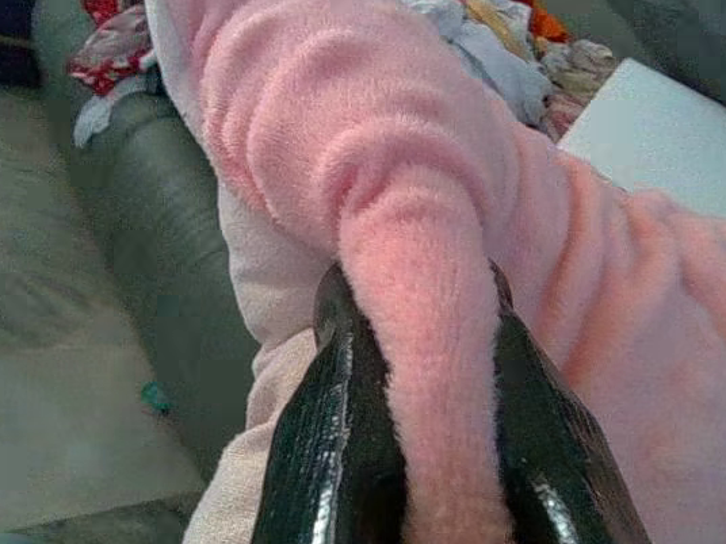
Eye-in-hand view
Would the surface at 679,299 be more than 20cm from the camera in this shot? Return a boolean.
false
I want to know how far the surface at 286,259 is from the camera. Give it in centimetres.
11.1cm
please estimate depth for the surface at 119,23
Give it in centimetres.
82.7cm
